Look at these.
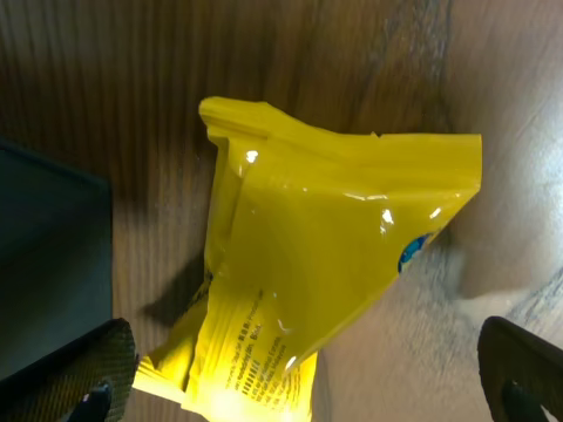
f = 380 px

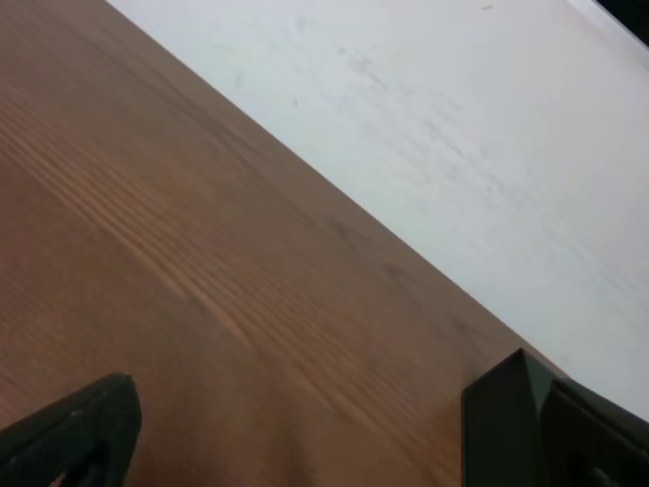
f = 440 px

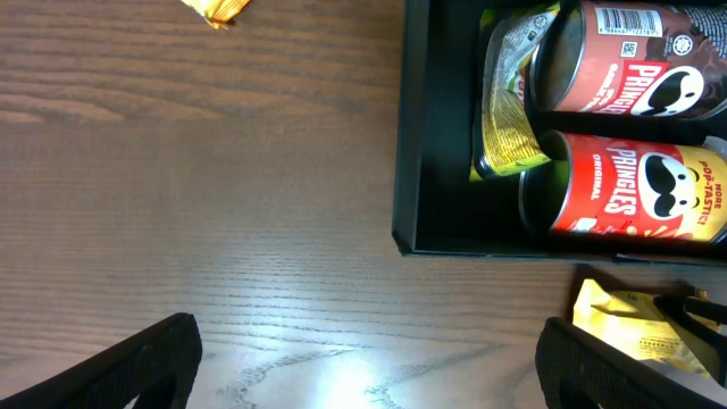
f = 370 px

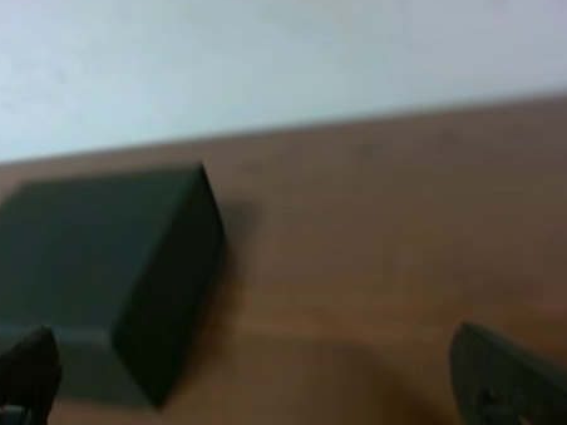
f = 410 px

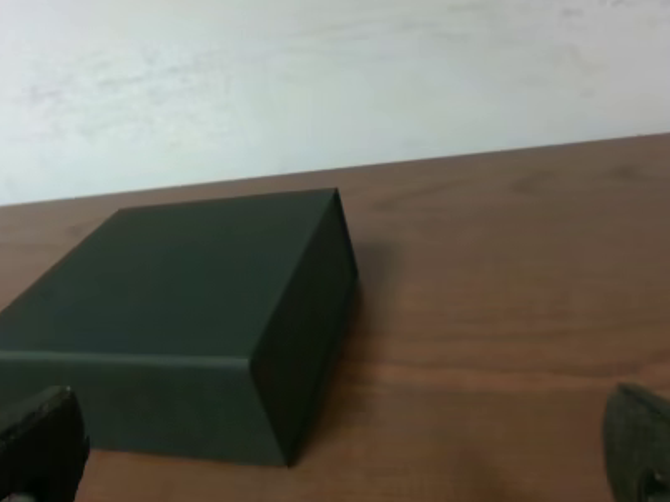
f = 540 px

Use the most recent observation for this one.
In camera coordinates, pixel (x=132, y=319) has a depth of 12.5 inches.
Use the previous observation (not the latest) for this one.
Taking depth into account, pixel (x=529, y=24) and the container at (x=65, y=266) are 21.4 inches apart.
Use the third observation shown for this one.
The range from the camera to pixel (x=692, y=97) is 8.6 inches.
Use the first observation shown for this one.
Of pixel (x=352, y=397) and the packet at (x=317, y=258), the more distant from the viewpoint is pixel (x=352, y=397).
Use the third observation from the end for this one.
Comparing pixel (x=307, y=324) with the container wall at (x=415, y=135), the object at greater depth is pixel (x=307, y=324).
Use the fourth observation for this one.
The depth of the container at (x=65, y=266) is 10.5 inches.
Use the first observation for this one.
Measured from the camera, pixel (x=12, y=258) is 3.7 inches away.
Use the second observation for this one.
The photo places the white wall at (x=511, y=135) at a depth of 22.8 inches.
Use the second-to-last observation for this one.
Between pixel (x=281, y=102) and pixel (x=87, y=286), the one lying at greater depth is pixel (x=281, y=102).
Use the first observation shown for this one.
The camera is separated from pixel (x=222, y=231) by 3.3 inches.
